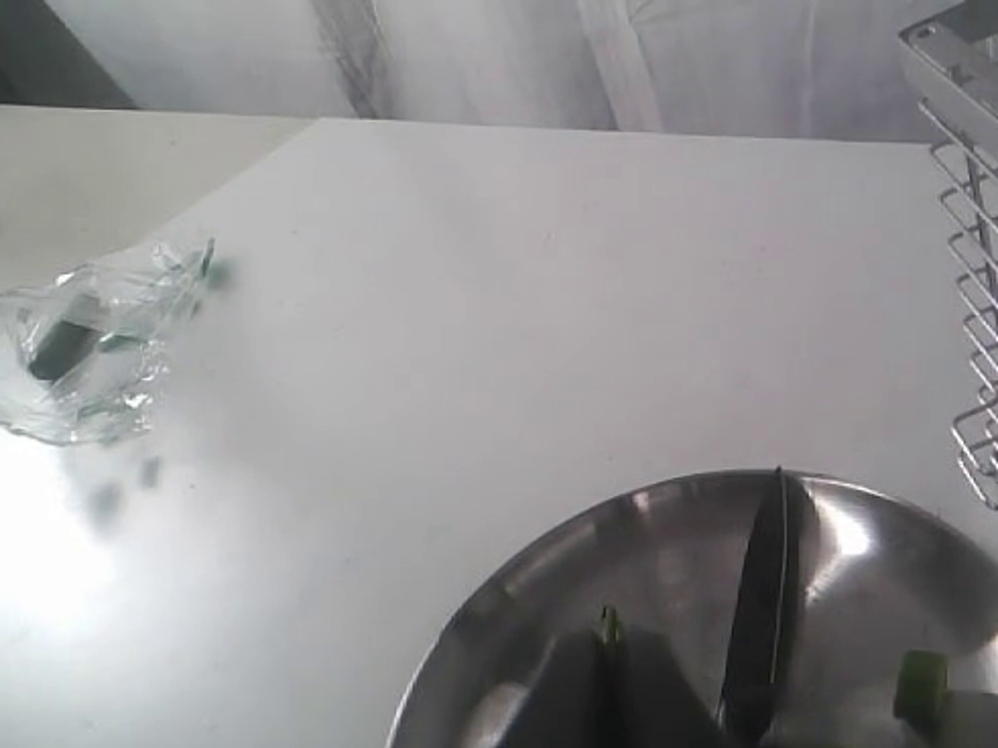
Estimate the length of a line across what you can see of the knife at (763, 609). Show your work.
True size ≈ 2.7 cm
Edges: (735, 604), (795, 615)
Size in pixels = √((795 - 735)² + (615 - 604)²) = 61 px
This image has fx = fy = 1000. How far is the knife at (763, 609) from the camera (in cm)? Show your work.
Distance from the camera = focal length · true size / size in pixels = 1000 · 2.7 / 61 = 44.3 cm
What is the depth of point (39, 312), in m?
0.967
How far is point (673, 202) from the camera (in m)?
0.741
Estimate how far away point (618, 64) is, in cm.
95.0
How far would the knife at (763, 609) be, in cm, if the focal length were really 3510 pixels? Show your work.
Distance from the camera = focal length · true size / size in pixels = 3510 · 2.7 / 61 = 155.4 cm
